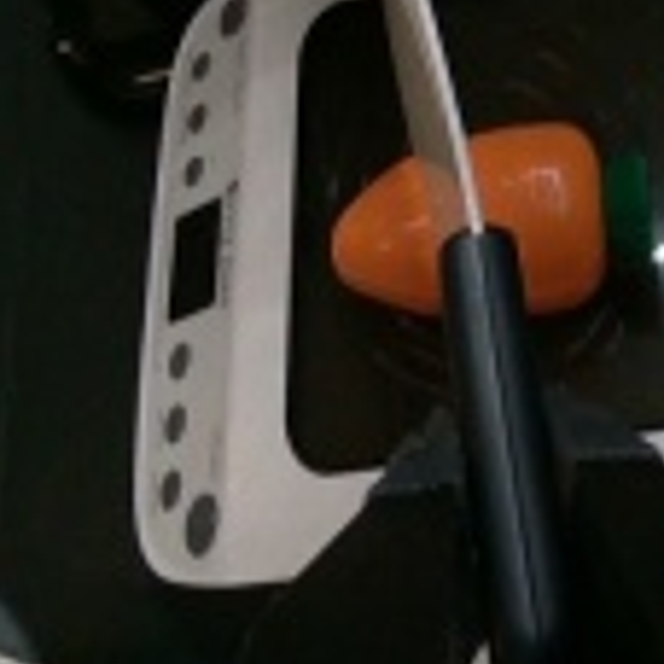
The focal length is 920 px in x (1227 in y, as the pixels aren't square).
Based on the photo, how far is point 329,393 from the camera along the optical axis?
0.869ft

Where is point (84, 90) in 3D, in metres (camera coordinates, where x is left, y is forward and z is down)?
(0.096, 0.383, -0.072)

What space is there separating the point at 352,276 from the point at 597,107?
81 mm

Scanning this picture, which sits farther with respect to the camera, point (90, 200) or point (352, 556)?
point (90, 200)

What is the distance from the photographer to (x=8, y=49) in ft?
1.34

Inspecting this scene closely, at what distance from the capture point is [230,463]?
26.9 centimetres

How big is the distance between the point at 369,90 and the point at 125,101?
117 mm

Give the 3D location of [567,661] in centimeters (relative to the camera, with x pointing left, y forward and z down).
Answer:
(-2.8, 10.5, 2.9)

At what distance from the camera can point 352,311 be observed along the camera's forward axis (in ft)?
0.88

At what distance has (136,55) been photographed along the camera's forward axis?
1.197ft

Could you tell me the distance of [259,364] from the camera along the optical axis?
274mm

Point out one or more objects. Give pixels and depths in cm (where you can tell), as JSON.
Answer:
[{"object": "short orange carrot", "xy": [544, 212], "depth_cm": 22.0}, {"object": "thin pale blade", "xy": [433, 101]}]

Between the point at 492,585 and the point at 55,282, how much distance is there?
0.914 feet

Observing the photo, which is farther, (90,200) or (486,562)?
(90,200)

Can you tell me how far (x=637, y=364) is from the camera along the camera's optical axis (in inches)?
9.11

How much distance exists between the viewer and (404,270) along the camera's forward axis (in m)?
0.24

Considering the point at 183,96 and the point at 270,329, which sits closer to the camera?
the point at 270,329

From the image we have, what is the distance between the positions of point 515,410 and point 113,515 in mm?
226
